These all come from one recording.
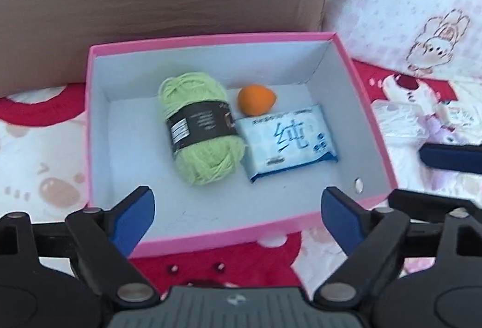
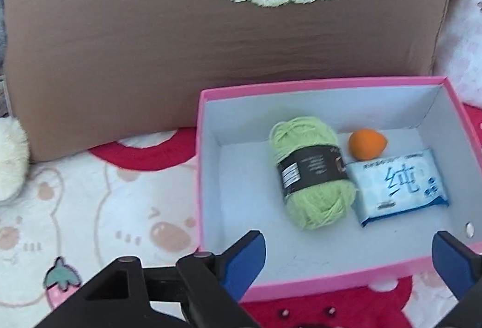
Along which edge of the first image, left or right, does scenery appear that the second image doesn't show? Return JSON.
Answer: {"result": "right"}
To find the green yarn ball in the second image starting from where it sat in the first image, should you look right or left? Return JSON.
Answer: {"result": "right"}
